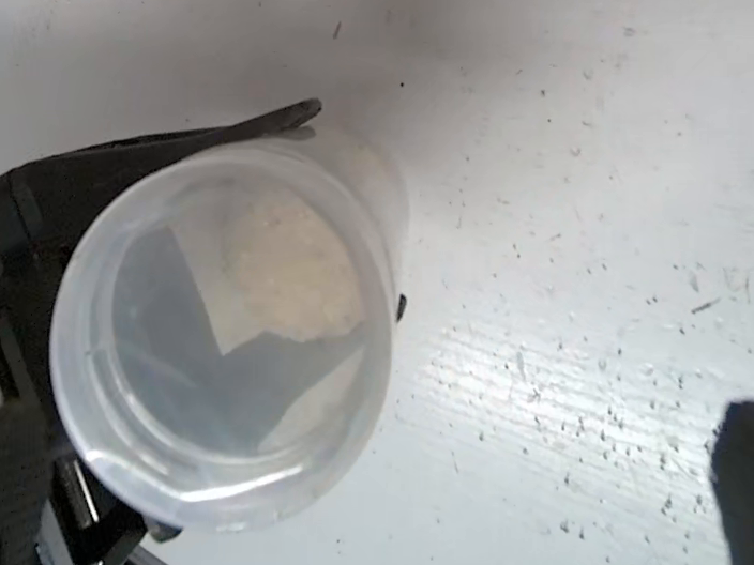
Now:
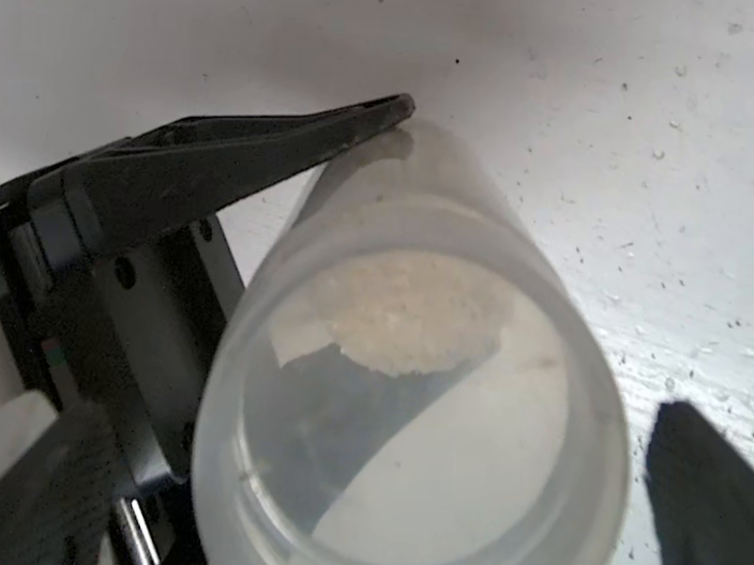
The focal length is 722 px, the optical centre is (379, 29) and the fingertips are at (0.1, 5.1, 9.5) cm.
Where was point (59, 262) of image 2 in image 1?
[8, 250]
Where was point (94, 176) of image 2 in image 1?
[36, 172]
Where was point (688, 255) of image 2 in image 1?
[607, 240]
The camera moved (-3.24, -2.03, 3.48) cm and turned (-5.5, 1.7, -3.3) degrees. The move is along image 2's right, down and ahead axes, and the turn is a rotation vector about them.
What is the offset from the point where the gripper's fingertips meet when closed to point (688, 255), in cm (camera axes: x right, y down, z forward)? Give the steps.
In image 1: (607, 240)
Lens distortion: small
Corrected for the turn = (607, 240) rotated by (5.5, -1.7, 3.3) degrees = (568, 177)
Shift in x = 568 - 688 = -120 px
Pixels from centre = 568 - 379 = 189 px
Depth = (focal length * move right - pixels from centre * move ahead) / shift = (722 * (-3.24) - 189 * 3.48) / (-120) = (-2339.28 - 657.72) / (-120) = -2997 / (-120) = 25.0 cm
Right of the camera ≈ 10.7 cm
Down from the camera ≈ 7.3 cm
Offset = (right, down, depth) - fingertips = (10.7, 7.3, 25.0) - (0.1, 5.1, 9.5) = (10.6, 2.2, 15.5) cm
Is that point where the fingertips would close? no
